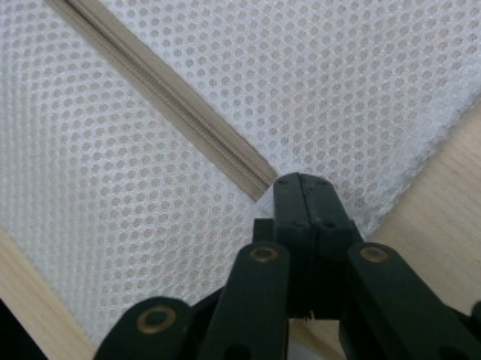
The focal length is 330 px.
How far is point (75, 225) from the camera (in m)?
0.127
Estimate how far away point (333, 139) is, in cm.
11.2
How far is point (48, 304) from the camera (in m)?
0.127
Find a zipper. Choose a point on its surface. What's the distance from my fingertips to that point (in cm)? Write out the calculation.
Where the fingertips would meet: at (297, 202), depth ≈ 11.2 cm
Zipper: at (177, 104), depth ≈ 12.3 cm
Ahead = object depth − fingertip depth = 12.3 − 11.2 = 1.1 cm
Right of the fingertips ≈ -4.4 cm
Down from the fingertips ≈ -3.6 cm
Total distance = √(ahead² + right² + down²) = √(1.1² + (-4.4)² + (-3.6)²) = 5.8 cm
